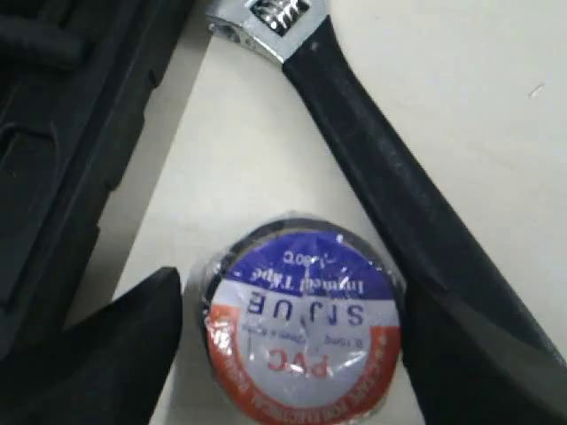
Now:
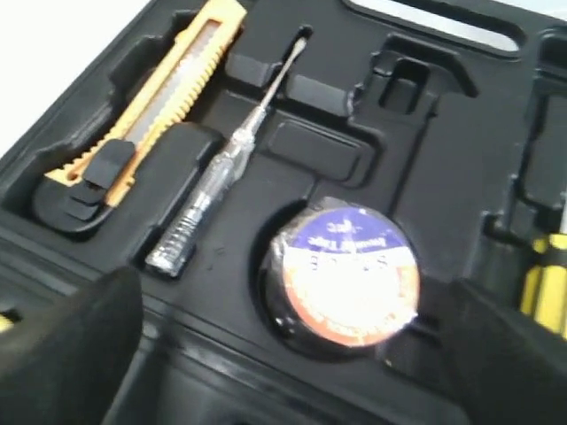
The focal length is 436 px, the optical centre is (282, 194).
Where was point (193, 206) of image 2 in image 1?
out of view
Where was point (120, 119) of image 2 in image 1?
out of view
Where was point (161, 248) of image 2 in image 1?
out of view
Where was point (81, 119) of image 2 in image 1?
out of view
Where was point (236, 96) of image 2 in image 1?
out of view
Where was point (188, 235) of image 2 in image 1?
out of view
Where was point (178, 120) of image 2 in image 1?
out of view
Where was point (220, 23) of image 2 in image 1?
out of view
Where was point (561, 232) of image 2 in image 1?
out of view
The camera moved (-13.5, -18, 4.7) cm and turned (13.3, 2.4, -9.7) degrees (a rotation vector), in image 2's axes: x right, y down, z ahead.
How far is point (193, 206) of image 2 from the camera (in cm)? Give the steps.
Match in image 1: out of view, so can't triangulate
Depth ≈ 17.5 cm
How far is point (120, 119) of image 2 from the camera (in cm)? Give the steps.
Match in image 1: out of view, so can't triangulate
Depth ≈ 20.4 cm
